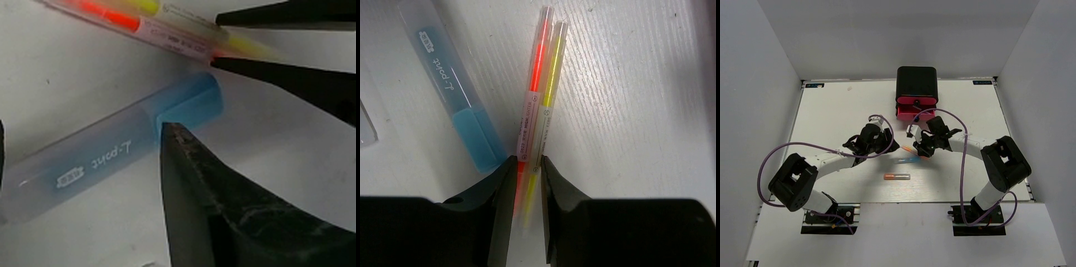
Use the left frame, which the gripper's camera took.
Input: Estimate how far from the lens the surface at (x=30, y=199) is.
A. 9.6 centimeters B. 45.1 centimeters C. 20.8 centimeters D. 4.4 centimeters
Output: C.
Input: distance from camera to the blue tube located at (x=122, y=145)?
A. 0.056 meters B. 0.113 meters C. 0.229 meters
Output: C.
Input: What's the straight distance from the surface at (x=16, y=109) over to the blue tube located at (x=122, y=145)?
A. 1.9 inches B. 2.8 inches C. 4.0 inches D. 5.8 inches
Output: A.
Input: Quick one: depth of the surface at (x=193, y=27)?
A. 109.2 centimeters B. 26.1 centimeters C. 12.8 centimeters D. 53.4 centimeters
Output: B.
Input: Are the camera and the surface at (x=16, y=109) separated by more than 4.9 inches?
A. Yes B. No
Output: A.
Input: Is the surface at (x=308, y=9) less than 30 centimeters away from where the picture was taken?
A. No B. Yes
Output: B.
